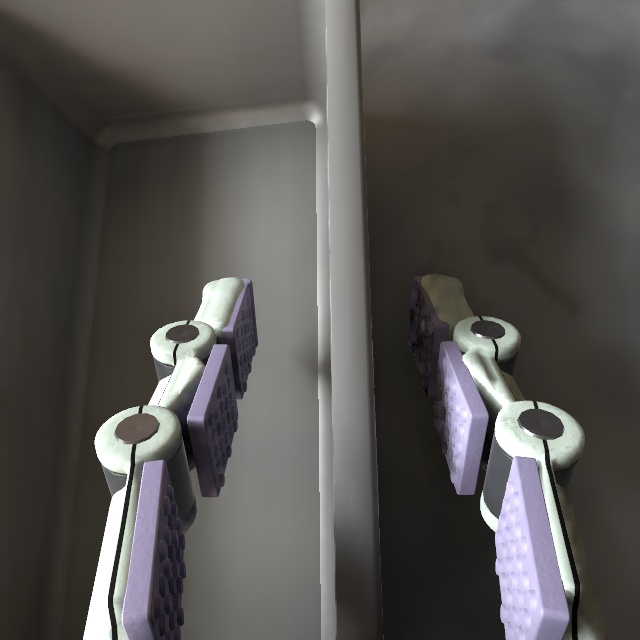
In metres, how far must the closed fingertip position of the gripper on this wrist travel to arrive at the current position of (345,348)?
0.035

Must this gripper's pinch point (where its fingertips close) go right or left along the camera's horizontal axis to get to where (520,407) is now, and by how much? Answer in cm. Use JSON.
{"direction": "right", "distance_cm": 3.4}

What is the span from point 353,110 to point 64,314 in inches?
5.07

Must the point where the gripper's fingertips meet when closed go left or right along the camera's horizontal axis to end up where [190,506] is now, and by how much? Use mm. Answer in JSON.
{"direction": "left", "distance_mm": 29}

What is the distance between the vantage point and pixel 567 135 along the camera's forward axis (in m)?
0.181

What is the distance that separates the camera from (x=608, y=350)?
0.531 ft

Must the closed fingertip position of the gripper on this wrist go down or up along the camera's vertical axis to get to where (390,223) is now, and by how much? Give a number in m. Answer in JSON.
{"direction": "up", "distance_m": 0.040}

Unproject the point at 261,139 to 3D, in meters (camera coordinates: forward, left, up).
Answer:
(0.200, 0.022, 0.069)

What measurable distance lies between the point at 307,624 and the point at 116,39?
7.63 inches

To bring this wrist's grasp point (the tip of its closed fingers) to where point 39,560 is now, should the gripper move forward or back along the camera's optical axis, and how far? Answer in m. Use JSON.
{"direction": "forward", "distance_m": 0.028}

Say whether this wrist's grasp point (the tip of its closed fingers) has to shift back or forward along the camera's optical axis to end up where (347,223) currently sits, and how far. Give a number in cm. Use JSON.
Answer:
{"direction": "back", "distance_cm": 2.9}

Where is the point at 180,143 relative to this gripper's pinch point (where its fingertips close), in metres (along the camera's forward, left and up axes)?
(0.066, 0.058, 0.075)

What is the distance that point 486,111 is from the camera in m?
0.189

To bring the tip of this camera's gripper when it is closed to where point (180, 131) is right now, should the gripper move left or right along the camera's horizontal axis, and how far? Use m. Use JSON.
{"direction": "left", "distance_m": 0.058}

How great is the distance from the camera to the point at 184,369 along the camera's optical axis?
11.3cm

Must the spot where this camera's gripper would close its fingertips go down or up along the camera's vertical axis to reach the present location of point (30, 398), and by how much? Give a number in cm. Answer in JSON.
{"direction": "down", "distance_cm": 1.9}

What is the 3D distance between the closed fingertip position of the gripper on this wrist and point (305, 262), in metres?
0.052

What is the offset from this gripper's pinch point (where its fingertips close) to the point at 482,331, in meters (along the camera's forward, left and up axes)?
(-0.020, -0.033, 0.004)

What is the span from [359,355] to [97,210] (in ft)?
0.480

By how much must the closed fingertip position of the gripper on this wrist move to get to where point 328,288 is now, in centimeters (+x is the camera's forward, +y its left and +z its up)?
(3.8, 0.1, 1.7)
